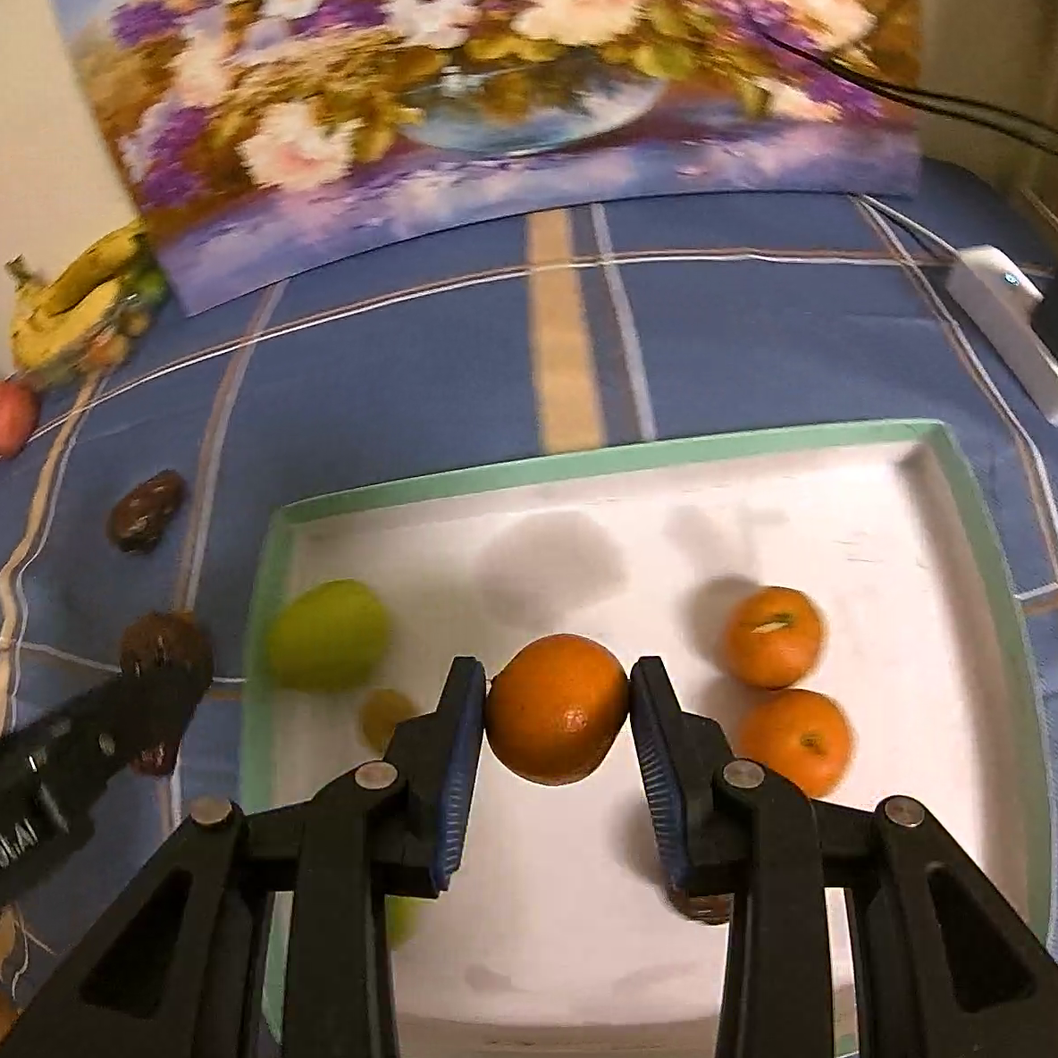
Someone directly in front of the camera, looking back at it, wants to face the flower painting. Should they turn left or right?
right
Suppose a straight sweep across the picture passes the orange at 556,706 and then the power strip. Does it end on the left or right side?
right
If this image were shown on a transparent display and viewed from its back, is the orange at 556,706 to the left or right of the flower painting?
left
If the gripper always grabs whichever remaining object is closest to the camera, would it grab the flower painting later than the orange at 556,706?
yes
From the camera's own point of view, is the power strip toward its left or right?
right
